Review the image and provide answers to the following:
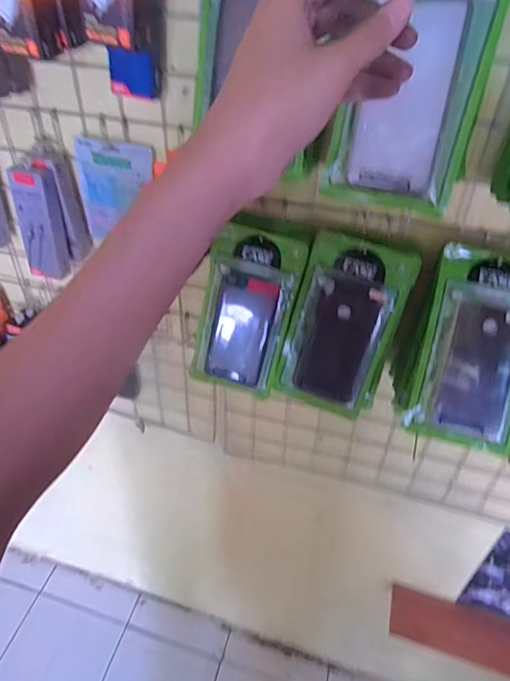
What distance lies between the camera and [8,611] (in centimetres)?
142.6

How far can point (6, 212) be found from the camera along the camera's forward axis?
689 millimetres

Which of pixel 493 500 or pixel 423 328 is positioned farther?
pixel 493 500

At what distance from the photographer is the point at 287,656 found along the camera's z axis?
1.390m

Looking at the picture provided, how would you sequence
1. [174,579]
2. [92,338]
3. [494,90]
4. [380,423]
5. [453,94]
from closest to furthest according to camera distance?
[92,338], [453,94], [494,90], [380,423], [174,579]

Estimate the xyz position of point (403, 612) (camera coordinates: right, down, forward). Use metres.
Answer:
(0.309, 0.561, 1.027)

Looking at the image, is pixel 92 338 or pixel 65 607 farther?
pixel 65 607

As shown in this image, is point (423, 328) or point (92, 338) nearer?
point (92, 338)

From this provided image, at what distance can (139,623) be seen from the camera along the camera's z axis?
56.08 inches

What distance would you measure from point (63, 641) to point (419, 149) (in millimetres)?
1570

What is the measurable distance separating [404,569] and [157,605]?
0.812 metres

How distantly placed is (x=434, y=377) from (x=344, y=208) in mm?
220

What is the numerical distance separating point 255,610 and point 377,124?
1364 millimetres

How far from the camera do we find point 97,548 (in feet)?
4.651

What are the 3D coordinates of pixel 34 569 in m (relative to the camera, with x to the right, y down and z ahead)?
(-0.683, 0.701, 1.500)

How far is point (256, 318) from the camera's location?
57.7cm

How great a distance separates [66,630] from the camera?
1400mm

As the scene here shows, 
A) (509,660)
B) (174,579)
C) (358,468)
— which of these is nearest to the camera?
(358,468)

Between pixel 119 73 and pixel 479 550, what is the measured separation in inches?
38.16

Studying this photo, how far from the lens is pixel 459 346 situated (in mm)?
503

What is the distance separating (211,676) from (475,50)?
155.9 centimetres

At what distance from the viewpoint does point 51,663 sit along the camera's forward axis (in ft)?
4.409

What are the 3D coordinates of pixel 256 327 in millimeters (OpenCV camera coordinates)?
(2, -18, 581)
